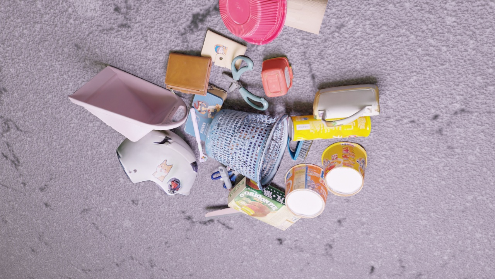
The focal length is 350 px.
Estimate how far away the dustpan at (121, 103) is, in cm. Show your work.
Edge pixels: (98, 73), (178, 126)
Physical size ≈ 27.5 cm
Apparent size = √((178 − 98)² + (126 − 73)²) = 96 px
Distance = focal length × physical size / apparent size = 350 × 27.5 / 96 = 100.3 cm
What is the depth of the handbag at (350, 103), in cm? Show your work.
Edge pixels: (313, 109), (379, 101)
Physical size ≈ 16.8 cm
Apparent size = √((379 − 313)² + (109 − 101)²) = 66 px
Distance = focal length × physical size / apparent size = 350 × 16.8 / 66 = 89.1 cm
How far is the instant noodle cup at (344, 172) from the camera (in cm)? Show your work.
Edge pixels: (344, 141), (344, 196)
Physical size ≈ 16.1 cm
Apparent size = 196 − 141 = 55 px
Distance = focal length × physical size / apparent size = 350 × 16.1 / 55 = 102.5 cm
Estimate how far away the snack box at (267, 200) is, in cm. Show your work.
Edge pixels: (231, 189), (299, 218)
Physical size ≈ 24.9 cm
Apparent size = √((299 − 231)² + (218 − 189)²) = 74 px
Distance = focal length × physical size / apparent size = 350 × 24.9 / 74 = 117.8 cm
